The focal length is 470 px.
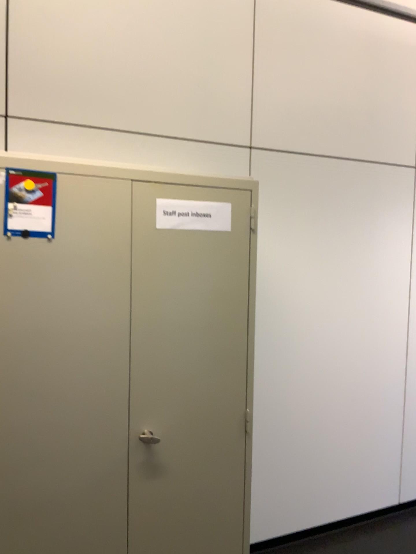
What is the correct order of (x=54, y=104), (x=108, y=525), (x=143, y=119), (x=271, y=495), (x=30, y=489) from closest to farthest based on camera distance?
1. (x=30, y=489)
2. (x=108, y=525)
3. (x=54, y=104)
4. (x=143, y=119)
5. (x=271, y=495)

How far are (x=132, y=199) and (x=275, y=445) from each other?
161cm

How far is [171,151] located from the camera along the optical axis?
2.16 m

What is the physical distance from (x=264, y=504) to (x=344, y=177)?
6.02ft

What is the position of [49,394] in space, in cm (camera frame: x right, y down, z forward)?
(-51, 40, 152)

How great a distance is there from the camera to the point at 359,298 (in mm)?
2693

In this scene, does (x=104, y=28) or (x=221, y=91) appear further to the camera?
(x=221, y=91)

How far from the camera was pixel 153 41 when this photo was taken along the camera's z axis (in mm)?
2107

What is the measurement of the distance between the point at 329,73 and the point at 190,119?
871 mm

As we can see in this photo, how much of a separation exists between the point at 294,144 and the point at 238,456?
5.14 ft

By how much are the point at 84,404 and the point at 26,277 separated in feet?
1.55

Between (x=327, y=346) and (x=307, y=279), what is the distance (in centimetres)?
41

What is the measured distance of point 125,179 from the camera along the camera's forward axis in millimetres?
1593

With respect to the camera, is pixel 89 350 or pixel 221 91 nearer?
pixel 89 350

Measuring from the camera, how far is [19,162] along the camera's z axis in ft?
4.82

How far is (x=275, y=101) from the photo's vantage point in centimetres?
238

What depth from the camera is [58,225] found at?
1.50 metres

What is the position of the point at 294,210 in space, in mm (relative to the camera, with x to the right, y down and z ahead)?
(466, -325, 2475)

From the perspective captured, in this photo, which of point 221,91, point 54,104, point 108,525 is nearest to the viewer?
point 108,525

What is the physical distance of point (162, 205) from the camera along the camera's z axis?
64.7 inches

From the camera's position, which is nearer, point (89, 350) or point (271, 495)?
point (89, 350)

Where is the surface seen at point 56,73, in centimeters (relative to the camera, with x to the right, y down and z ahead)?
(-63, -83, 195)

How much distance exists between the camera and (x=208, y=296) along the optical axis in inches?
68.3
